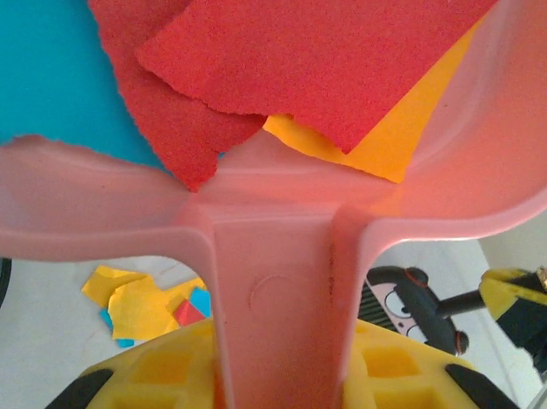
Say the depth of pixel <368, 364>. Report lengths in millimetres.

Pixel <368, 364> sits about 73 mm away.

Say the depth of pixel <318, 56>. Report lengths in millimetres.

Pixel <318, 56> sits about 77 mm away.

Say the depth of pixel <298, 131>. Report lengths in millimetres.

Pixel <298, 131> sits about 83 mm away.

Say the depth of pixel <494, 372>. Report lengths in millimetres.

Pixel <494, 372> sits about 617 mm away.

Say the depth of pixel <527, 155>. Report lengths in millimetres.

Pixel <527, 155> sits about 73 mm away.

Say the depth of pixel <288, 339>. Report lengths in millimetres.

Pixel <288, 339> sits about 69 mm away.

